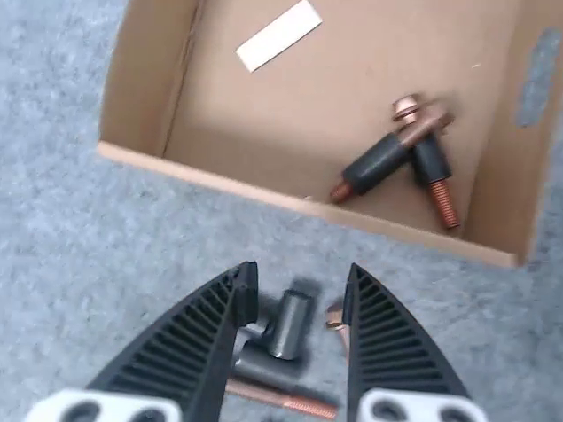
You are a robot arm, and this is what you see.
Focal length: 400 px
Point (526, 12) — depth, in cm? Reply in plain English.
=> 21.5 centimetres.
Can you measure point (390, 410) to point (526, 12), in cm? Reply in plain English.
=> My estimate is 23.1 centimetres.
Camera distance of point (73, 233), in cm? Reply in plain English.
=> 25.4 centimetres from the camera.
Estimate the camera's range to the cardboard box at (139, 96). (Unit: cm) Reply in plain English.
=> Roughly 21.2 centimetres from the viewpoint.
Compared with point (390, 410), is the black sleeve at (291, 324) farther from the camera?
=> yep
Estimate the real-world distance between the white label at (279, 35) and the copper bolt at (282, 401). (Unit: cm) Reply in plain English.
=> I'd say 21.3 centimetres.
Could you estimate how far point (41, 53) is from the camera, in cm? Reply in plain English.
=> The depth is 26.7 centimetres.
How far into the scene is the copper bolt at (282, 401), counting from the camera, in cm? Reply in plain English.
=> Depth: 22.3 centimetres.
